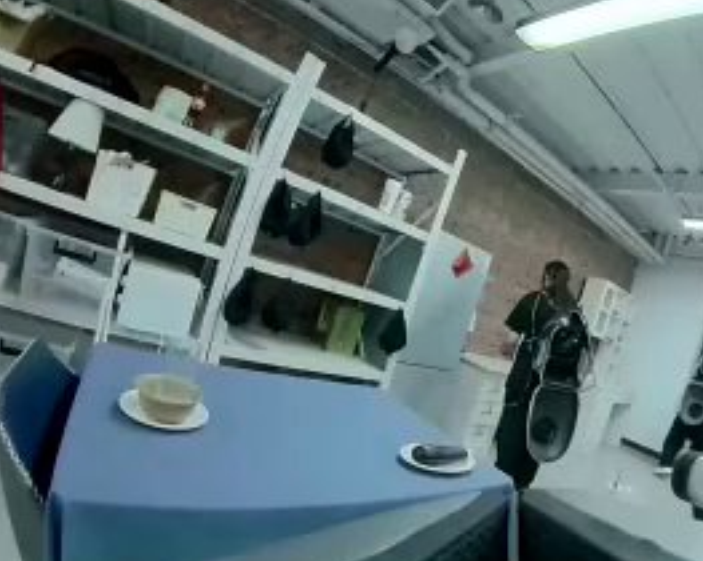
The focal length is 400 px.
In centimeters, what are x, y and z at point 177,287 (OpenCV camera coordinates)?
(-71.1, 2.5, 171.6)

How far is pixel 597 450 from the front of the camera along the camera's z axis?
3.604 meters

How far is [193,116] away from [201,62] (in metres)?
0.426

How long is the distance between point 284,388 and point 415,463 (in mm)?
422

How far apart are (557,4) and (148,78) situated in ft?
7.279

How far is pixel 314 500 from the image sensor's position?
0.584 metres

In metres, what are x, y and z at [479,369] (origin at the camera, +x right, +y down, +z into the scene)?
(0.891, 0.653, 2.761)

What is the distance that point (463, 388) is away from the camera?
272.9cm

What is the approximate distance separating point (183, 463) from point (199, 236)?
1.365 m

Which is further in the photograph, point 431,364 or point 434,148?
point 434,148

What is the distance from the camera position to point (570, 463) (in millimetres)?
3065

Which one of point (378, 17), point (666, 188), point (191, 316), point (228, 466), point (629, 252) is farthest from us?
point (629, 252)

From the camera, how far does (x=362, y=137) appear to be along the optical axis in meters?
2.278

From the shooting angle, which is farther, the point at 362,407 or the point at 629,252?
the point at 629,252

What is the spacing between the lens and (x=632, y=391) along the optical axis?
13.016 ft

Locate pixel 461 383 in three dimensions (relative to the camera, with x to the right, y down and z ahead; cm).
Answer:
(73.7, 73.0, 271.7)

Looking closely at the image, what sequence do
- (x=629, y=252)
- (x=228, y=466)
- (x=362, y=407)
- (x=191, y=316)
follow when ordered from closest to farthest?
1. (x=228, y=466)
2. (x=362, y=407)
3. (x=191, y=316)
4. (x=629, y=252)

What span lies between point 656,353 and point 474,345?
2.601m

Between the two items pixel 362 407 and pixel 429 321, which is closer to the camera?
pixel 362 407

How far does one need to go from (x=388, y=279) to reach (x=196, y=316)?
44.93 inches

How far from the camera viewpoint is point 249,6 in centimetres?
224.5

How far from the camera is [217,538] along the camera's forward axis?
510 mm

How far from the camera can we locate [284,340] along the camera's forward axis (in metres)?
2.316
